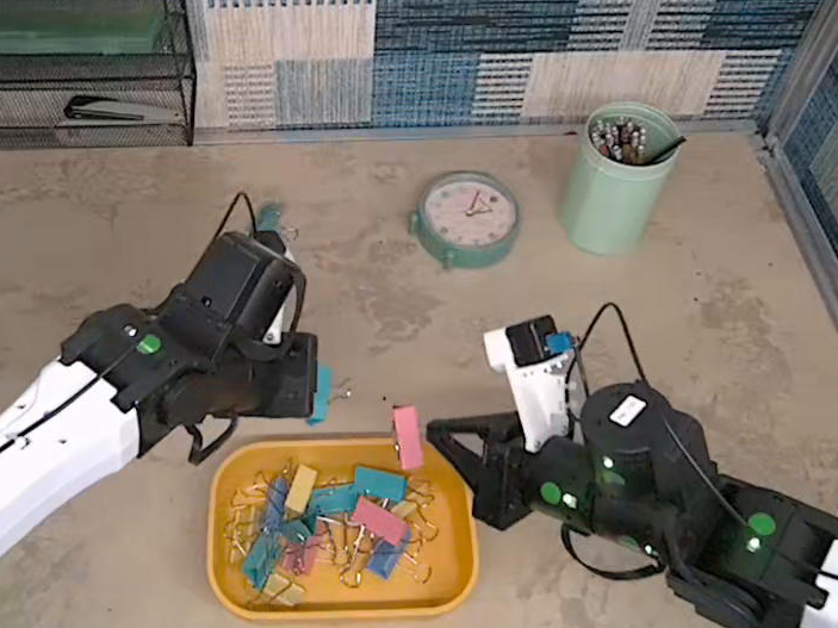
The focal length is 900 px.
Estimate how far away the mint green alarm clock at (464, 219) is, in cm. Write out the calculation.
Actual size ≈ 13.6 cm
Endpoints: (408, 219), (520, 219)
Size in pixels = 520 − 408 = 112 px
Depth = focal length × actual size ÷ size in pixels = 900 × 13.6 ÷ 112 = 109.3 cm
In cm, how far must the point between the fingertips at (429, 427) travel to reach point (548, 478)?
12.4
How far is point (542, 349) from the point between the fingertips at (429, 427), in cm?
13.8
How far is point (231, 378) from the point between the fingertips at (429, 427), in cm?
20.0
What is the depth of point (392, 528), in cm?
86.2
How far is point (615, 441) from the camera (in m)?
0.558
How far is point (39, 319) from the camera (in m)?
1.056
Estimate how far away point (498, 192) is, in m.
1.133
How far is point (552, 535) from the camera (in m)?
0.888
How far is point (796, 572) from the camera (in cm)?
53.3
